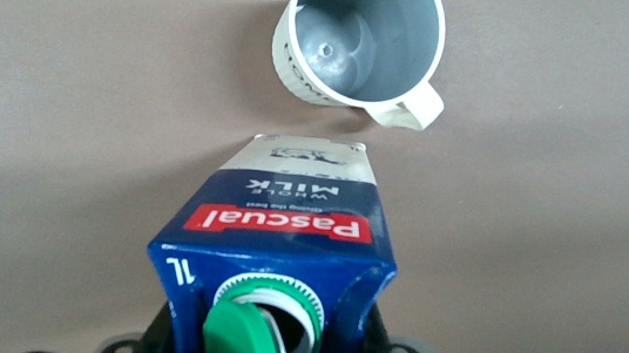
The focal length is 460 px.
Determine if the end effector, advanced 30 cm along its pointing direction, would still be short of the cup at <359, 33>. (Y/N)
N

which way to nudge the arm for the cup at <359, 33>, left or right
It's right for the cup at <359, 33>.

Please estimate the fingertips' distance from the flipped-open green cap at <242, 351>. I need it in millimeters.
The gap is 56 mm.

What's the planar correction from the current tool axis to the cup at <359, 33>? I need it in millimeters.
The gripper should go 51 mm right and 135 mm up.

